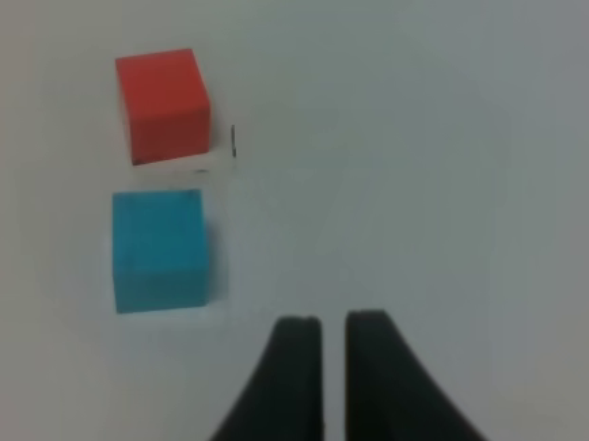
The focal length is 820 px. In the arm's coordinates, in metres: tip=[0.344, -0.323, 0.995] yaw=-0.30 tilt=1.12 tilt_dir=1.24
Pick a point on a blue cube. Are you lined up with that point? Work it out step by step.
Blue cube: pixel (158, 228)
Spot straight below the gripper: below the image
Gap right in the image ≈ -0.042 m
Gap up in the image ≈ 0.157 m
Image right, in the arm's axes = (cos(yaw), sin(yaw)) = (cos(-0.30), sin(-0.30)) = (0.955, -0.296)
Image up, in the arm's axes = (-sin(yaw), cos(yaw)) = (0.296, 0.955)
Move = gap right × image right + gap up × image up = -0.042 × (0.955, -0.296) + 0.157 × (0.296, 0.955) = (0.006, 0.162) m
Target = tip + move = (0.344, -0.323) + (0.006, 0.162) = (0.350, -0.161) m
Distance to move = √(0.006² + 0.162²) = 0.162 m
Lined up (within 0.02 m)? 0.162 ≥ 0.02, so no
